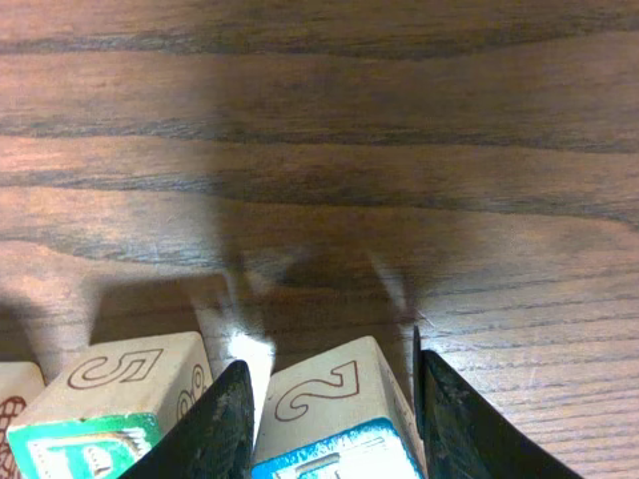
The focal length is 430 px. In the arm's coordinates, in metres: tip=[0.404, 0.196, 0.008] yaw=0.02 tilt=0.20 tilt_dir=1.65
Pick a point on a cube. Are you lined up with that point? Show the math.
Cube: pixel (336, 433)
Spot straight below the gripper: (323, 395)
Error right in the image ≈ 0.003 m
Error up in the image ≈ 0.003 m
Image right, in the arm's axes = (cos(yaw), sin(yaw)) = (cos(0.02), sin(0.02)) = (1.000, 0.020)
Image up, in the arm's axes = (-sin(yaw), cos(yaw)) = (-0.020, 1.000)
Move = error right × image right + error up × image up = 0.003 × (1.000, 0.020) + 0.003 × (-0.020, 1.000) = (0.003, 0.003) m
Goal = tip + move = (0.404, 0.196) + (0.003, 0.003) = (0.407, 0.199) m
Length of the move = √(0.003² + 0.003²) = 0.004 m
Lined up (within 0.02 m)? 0.004 < 0.02, so yes
